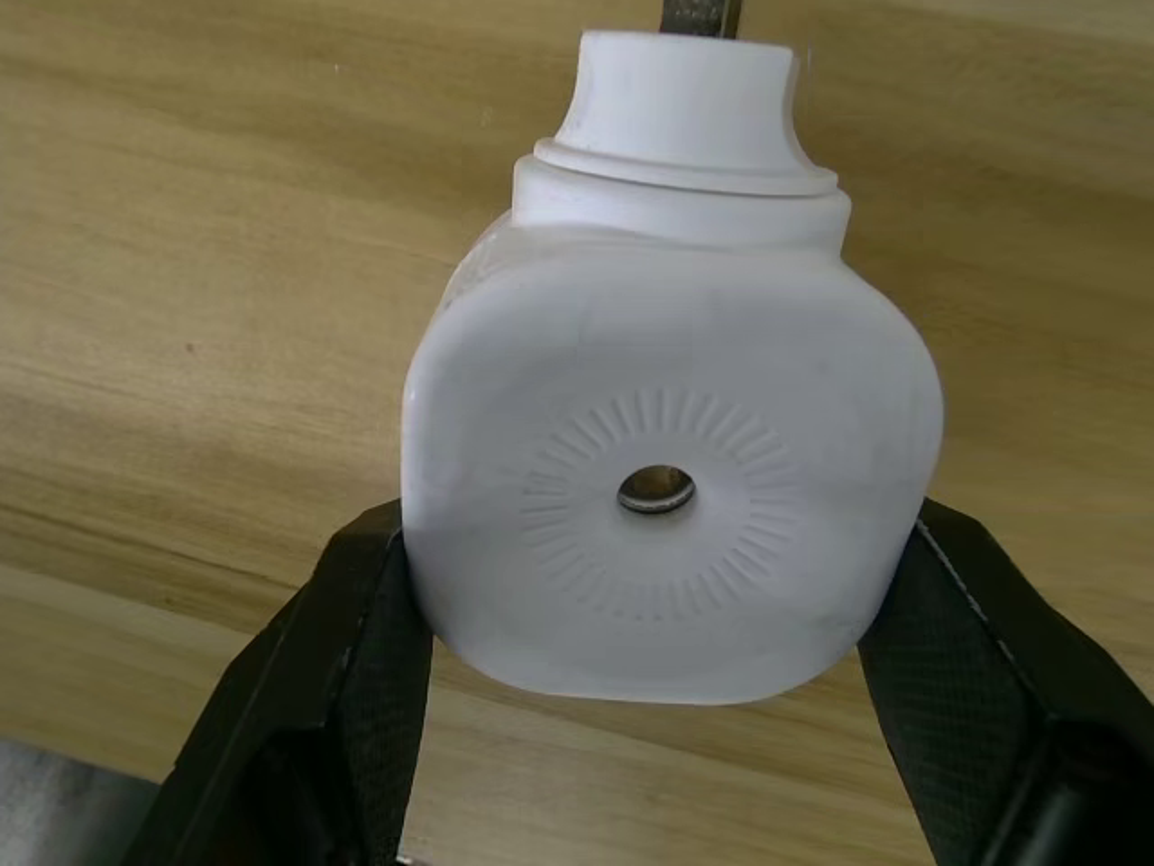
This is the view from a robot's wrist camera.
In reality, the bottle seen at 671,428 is 0.052 m wide.
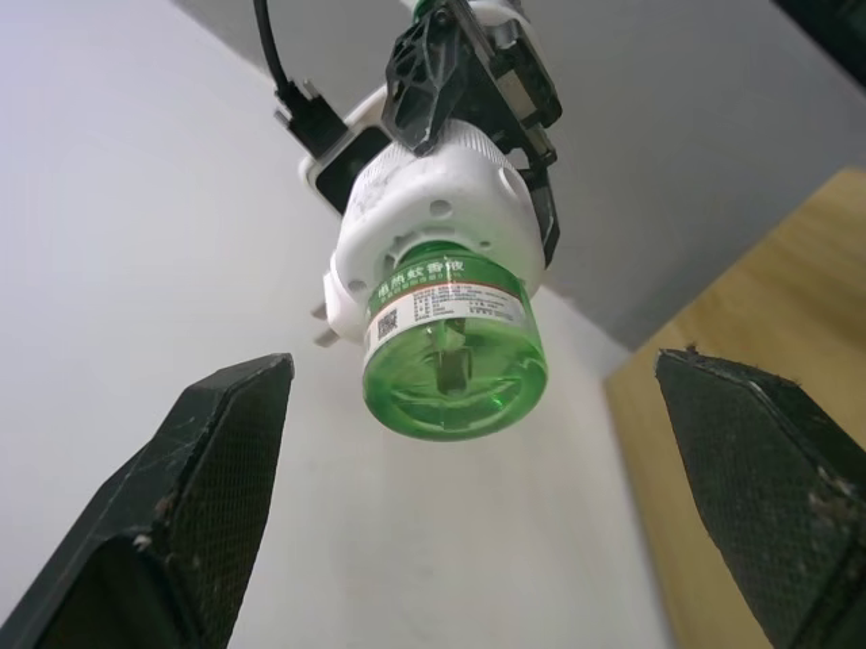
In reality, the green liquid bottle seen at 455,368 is 0.038 m wide.
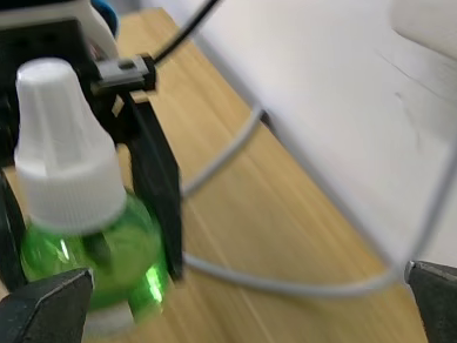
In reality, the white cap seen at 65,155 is 0.026 m wide.
